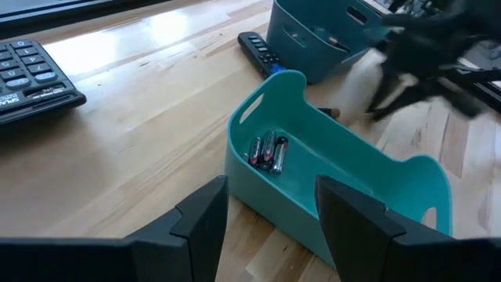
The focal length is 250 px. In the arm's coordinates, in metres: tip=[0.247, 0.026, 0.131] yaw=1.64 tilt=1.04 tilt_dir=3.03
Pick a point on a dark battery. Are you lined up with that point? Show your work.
Dark battery: at (254, 152)
Where the gripper would land if lowered vertically: (215, 265)
Gap right in the picture ≈ 0.031 m
Gap up in the picture ≈ 0.117 m
Picture right, in the arm's axes = (cos(yaw), sin(yaw)) = (cos(1.64), sin(1.64)) = (-0.069, 0.998)
Picture up, in the arm's axes = (-sin(yaw), cos(yaw)) = (-0.998, -0.069)
Move = gap right * picture right + gap up * picture up = 0.031 * (-0.069, 0.998) + 0.117 * (-0.998, -0.069) = (-0.119, 0.023) m
Target = tip + move = (0.247, 0.026) + (-0.119, 0.023) = (0.128, 0.049) m
Distance to move = sqrt((-0.119)^2 + 0.023^2) = 0.121 m
Lined up (within 0.02 m)? 0.121 >= 0.02, so no
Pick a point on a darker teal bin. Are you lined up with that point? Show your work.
Darker teal bin: at (308, 55)
Where the gripper would land if lowered vertically: (215, 265)
Gap right in the picture ≈ 0.099 m
Gap up in the picture ≈ 0.271 m
Picture right, in the arm's axes = (cos(yaw), sin(yaw)) = (cos(1.64), sin(1.64)) = (-0.069, 0.998)
Picture up, in the arm's axes = (-sin(yaw), cos(yaw)) = (-0.998, -0.069)
Move = gap right * picture right + gap up * picture up = 0.099 * (-0.069, 0.998) + 0.271 * (-0.998, -0.069) = (-0.277, 0.080) m
Target = tip + move = (0.247, 0.026) + (-0.277, 0.080) = (-0.030, 0.106) m
Distance to move = sqrt((-0.277)^2 + 0.080^2) = 0.288 m
Lined up (within 0.02 m)? 0.288 >= 0.02, so no
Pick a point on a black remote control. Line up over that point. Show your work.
Black remote control: at (264, 59)
Where the gripper would land if lowered vertically: (215, 265)
Gap right in the picture ≈ 0.042 m
Gap up in the picture ≈ 0.279 m
Picture right, in the arm's axes = (cos(yaw), sin(yaw)) = (cos(1.64), sin(1.64)) = (-0.069, 0.998)
Picture up, in the arm's axes = (-sin(yaw), cos(yaw)) = (-0.998, -0.069)
Move = gap right * picture right + gap up * picture up = 0.042 * (-0.069, 0.998) + 0.279 * (-0.998, -0.069) = (-0.281, 0.023) m
Target = tip + move = (0.247, 0.026) + (-0.281, 0.023) = (-0.034, 0.049) m
Distance to move = sqrt((-0.281)^2 + 0.023^2) = 0.282 m
Already lined up (within 0.02 m)? 0.282 >= 0.02, so no
